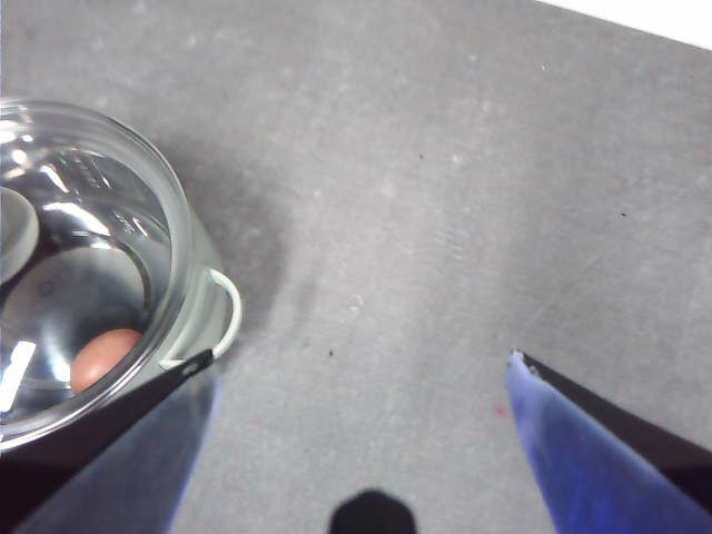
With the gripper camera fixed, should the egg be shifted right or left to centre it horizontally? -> Right
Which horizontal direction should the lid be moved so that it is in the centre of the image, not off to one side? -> Right
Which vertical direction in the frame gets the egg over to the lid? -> Up
